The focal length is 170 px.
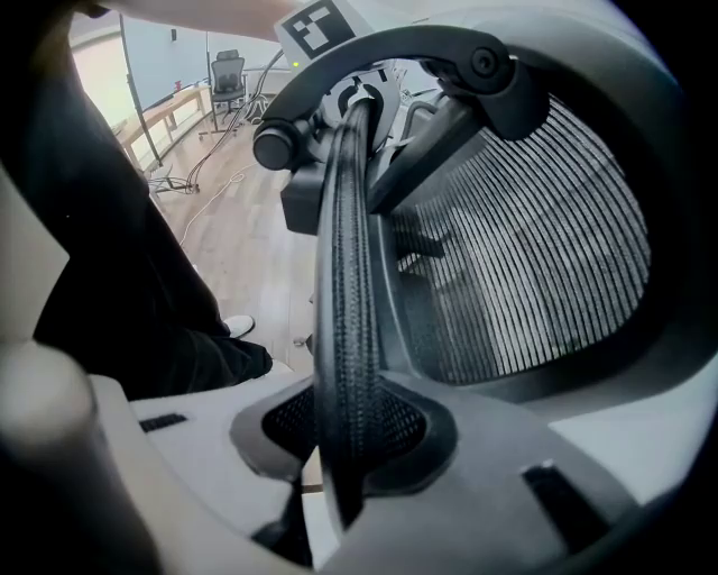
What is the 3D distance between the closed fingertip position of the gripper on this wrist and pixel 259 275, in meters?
1.06

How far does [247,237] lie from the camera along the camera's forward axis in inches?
41.02

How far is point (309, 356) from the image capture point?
86.4 centimetres

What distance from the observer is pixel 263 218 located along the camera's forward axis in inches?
44.19

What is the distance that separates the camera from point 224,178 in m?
1.19

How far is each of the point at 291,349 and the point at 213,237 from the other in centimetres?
98.2

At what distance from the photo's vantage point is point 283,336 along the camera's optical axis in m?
0.87

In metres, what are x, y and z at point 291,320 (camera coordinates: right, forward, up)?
(-0.381, 0.913, -0.196)

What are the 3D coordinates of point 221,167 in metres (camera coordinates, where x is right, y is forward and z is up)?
(-1.389, 1.226, 1.202)

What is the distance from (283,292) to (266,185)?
102.6cm

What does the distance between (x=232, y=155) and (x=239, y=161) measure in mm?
184

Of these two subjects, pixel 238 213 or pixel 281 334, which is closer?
pixel 281 334

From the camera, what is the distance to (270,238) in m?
1.07

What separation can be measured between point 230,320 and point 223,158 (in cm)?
180.3

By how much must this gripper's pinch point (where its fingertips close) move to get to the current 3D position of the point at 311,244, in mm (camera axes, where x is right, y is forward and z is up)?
(-313, 1006, 339)

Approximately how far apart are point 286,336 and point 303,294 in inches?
10.20

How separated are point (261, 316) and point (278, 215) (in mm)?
762

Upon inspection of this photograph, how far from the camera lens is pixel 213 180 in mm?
1153

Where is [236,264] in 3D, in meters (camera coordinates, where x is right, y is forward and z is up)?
(-0.793, 0.957, 0.141)

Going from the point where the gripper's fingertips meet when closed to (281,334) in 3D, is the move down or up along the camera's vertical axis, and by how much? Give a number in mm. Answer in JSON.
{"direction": "down", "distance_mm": 214}

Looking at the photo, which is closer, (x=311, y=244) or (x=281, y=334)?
(x=281, y=334)

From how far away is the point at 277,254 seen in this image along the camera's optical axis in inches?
41.06

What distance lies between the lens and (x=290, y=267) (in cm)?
102.5
